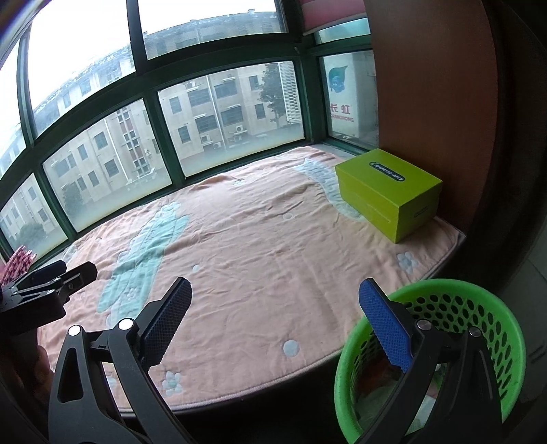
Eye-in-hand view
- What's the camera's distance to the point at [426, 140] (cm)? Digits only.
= 33.4
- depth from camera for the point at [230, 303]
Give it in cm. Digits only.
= 32.0
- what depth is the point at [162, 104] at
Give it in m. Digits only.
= 0.604
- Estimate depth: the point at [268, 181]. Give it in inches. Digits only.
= 25.6
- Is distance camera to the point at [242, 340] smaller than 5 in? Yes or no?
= no
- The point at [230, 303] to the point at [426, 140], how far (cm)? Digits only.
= 49.3
